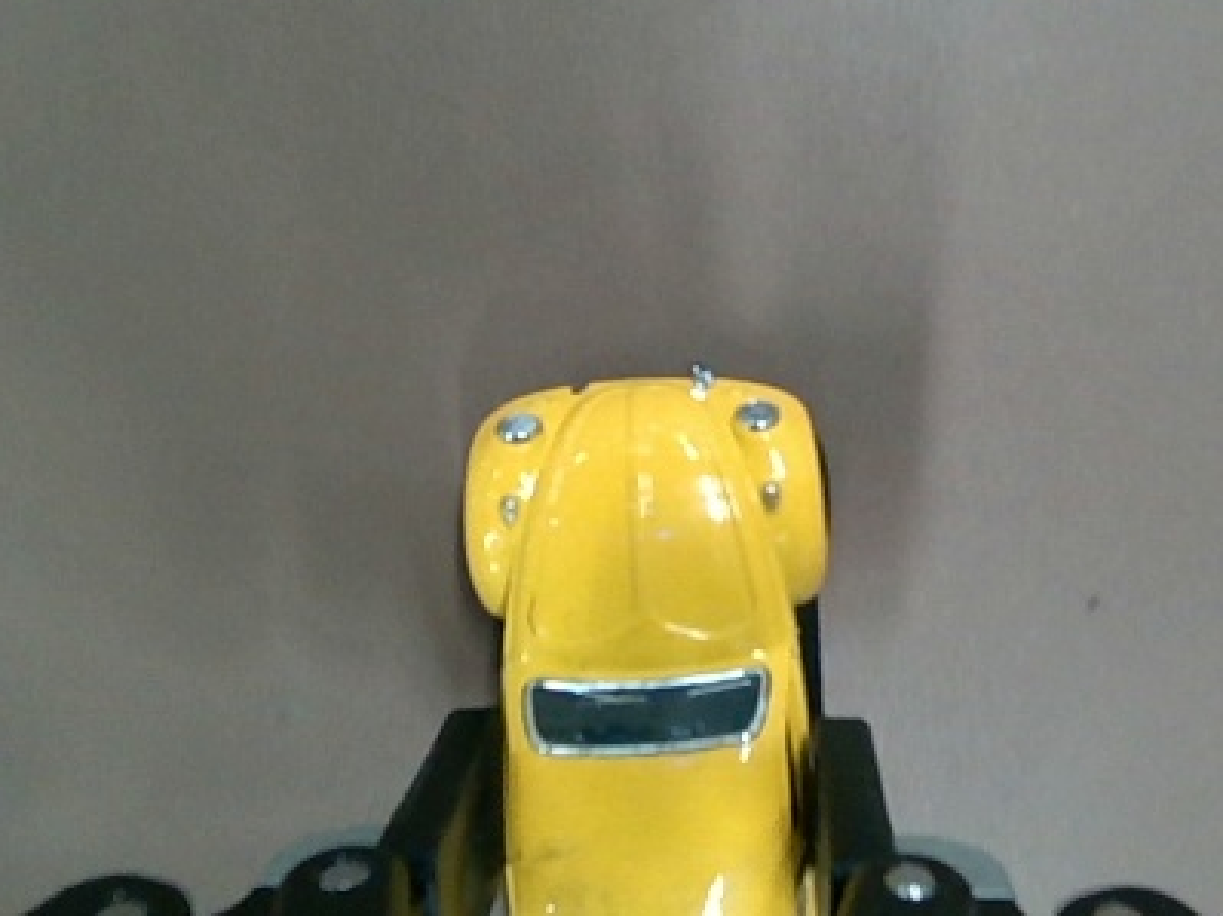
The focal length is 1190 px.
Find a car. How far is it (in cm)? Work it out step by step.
Location: (645, 788)
Opposite edges: (502, 726), (818, 723)
Span in the image = sqrt((818 - 502)^2 + (726 - 723)^2) = 316 px
Actual span ≈ 3.9 cm
Distance = focal length * actual span / span in the image = 1190 * 3.9 / 316 = 14.7 cm
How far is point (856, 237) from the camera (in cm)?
16.5
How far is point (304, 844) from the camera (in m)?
0.16
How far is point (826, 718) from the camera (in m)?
0.15
